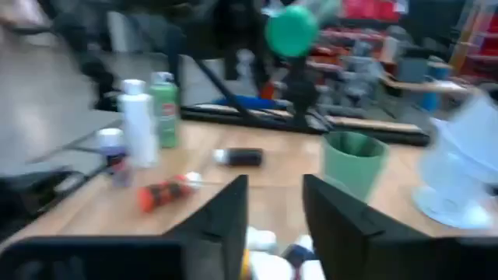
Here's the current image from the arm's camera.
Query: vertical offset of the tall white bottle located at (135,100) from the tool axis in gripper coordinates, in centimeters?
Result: 3.2 centimeters down
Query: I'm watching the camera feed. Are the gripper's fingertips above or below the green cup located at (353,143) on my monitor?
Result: below
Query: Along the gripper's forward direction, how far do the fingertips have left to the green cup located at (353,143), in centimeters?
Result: 25.5 centimeters
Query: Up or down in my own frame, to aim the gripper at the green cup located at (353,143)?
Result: down
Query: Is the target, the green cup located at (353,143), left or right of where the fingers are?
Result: right
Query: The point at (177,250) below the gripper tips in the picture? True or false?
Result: true
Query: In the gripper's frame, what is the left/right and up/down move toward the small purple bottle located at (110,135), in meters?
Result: 0.231 meters left, 0.074 meters down
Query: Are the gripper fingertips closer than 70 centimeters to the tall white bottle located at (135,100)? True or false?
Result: true
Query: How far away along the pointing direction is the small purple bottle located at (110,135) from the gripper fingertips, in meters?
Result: 0.276 meters
